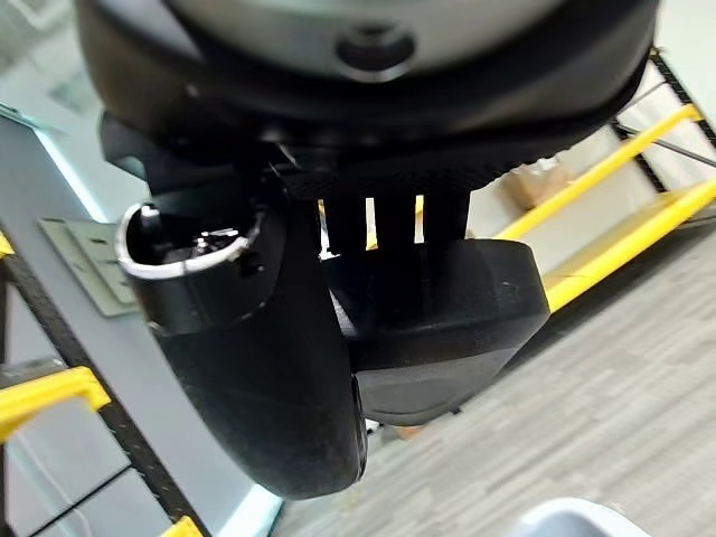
What distance separates point column 702, row 301 from the camera, in centimeters?
=> 113.7 centimeters
For this image, determine the depth of point column 523, row 497. (in centimeters)
=> 94.2 centimeters
When you look at this photo, can you tell me which of the two, point column 141, row 436 or point column 295, row 430, is positioned farther away from the camera that took it?
=> point column 141, row 436
Find the distance between point column 210, row 393 and the camera. (in centimeters)
=> 6.6 centimeters
what is distance of point column 162, row 499 to the camera
(in centimeters)
=> 70.2 centimeters
point column 260, row 389 further than 15 centimeters from cam
Yes or no?
=> no
